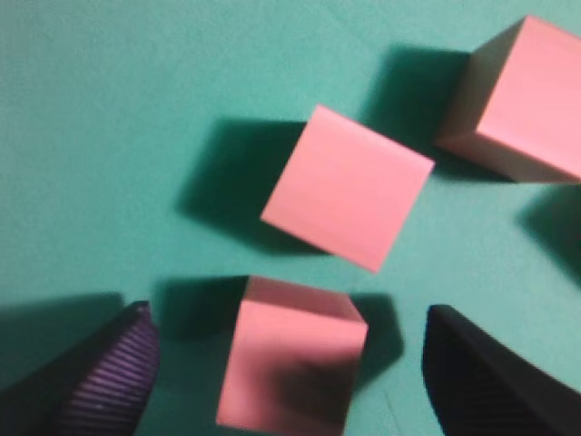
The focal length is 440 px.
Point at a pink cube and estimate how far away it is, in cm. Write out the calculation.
Pixel: (300, 336)
Edge pixels: (232, 348), (354, 375)
Span in the image = sqrt((354 - 232)**2 + (375 - 348)**2) = 125 px
Actual span ~ 2.9 cm
Distance = focal length * actual span / span in the image = 440 * 2.9 / 125 = 10.2 cm
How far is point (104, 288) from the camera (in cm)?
13.0
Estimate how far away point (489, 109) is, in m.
0.10
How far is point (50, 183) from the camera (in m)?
0.13
